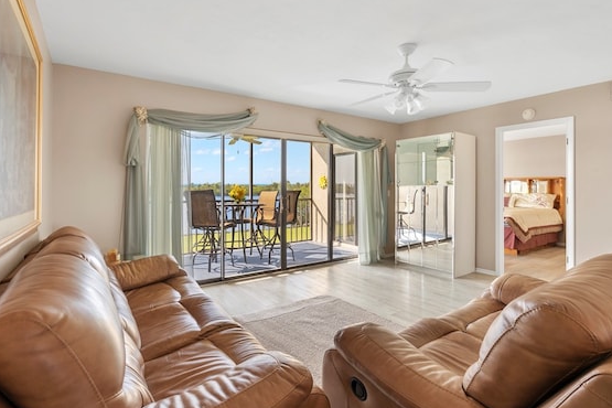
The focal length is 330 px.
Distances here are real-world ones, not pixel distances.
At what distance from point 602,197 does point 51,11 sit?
540 centimetres

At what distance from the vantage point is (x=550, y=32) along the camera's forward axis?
2.48 m

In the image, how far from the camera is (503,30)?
8.02 ft

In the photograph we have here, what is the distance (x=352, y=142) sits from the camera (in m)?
5.15

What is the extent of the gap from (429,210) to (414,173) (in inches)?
24.7

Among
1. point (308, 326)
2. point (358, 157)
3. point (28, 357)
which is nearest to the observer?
point (28, 357)

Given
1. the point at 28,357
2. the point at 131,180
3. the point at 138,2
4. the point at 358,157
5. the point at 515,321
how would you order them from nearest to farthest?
1. the point at 28,357
2. the point at 515,321
3. the point at 138,2
4. the point at 131,180
5. the point at 358,157

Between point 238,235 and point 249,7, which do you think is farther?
point 238,235

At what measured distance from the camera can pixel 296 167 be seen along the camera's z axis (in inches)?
208

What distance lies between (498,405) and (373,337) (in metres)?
0.43

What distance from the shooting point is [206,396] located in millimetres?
952

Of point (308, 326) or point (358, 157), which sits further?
point (358, 157)

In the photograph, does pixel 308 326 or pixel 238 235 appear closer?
pixel 308 326

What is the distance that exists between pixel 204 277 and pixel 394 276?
2.56 meters

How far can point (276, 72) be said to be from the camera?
3346 millimetres

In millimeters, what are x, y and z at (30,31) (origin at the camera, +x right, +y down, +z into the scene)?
(-1494, -937, 1767)

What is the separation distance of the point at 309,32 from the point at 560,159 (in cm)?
705

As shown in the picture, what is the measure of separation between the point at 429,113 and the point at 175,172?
384 cm

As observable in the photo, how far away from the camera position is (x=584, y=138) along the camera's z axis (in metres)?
3.77

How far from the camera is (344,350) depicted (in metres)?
1.26

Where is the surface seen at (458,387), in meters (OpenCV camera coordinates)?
(0.46, 0.55, 1.00)

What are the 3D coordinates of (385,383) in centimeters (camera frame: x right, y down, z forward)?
(26, 58, 108)

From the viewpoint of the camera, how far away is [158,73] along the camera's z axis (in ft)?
11.2
